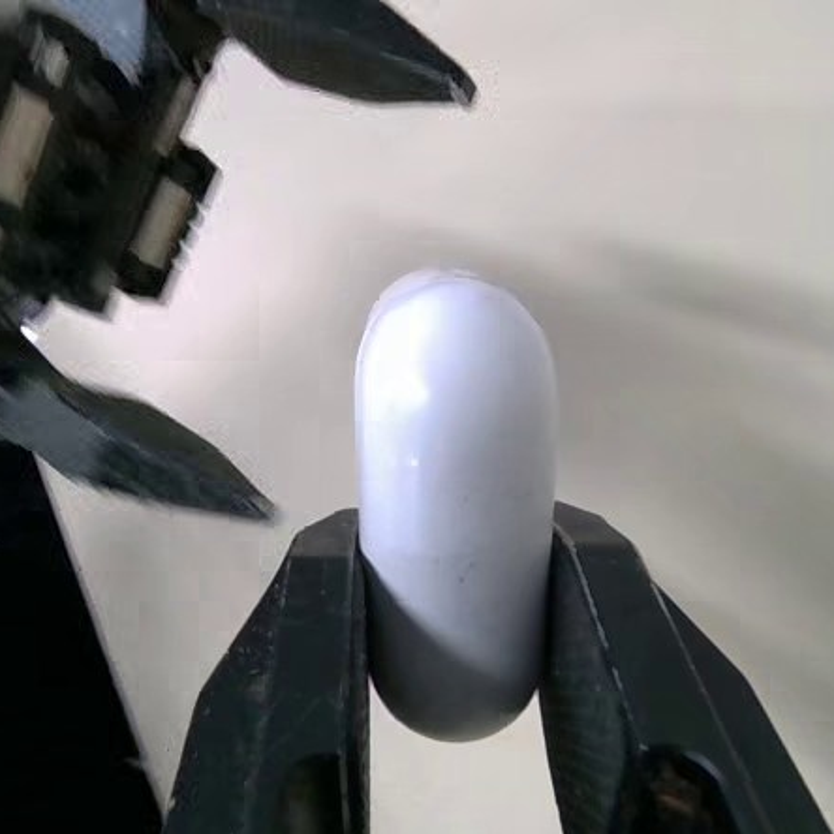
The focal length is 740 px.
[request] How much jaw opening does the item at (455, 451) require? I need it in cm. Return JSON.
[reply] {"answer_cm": 2.0}
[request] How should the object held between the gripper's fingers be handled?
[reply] It should be held with a gentle, even grip on both sides, as its glossy surface may slip.
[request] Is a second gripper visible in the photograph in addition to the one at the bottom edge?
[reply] Yes, a second gripper is visible at the upper left.
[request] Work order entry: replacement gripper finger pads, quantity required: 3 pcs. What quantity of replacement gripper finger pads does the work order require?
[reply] 3 pcs
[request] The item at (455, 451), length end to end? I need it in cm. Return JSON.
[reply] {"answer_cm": 4.9}
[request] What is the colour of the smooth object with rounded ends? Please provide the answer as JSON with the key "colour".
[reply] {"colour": "white"}
